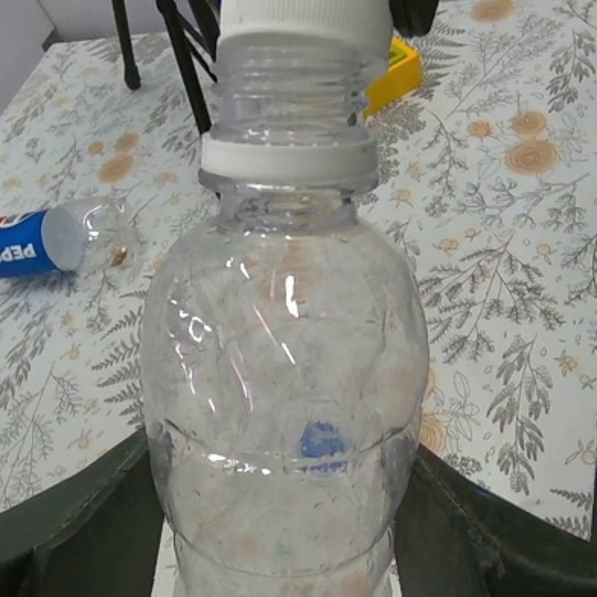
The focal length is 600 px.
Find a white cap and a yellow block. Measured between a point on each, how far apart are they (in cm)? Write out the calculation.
White cap: pixel (358, 23), depth ≈ 9.1 cm
Yellow block: pixel (405, 75), depth ≈ 54.1 cm
Difference across the image ≈ 23.8 cm
Depth difference = 54.1 − 9.1 = 45.0 cm
Straight-line distance = √(difference across the image² + depth difference²) = √(23.8² + 45.0²) = 50.9 cm
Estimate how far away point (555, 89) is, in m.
0.506
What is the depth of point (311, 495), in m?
0.106
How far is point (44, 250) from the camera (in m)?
0.512
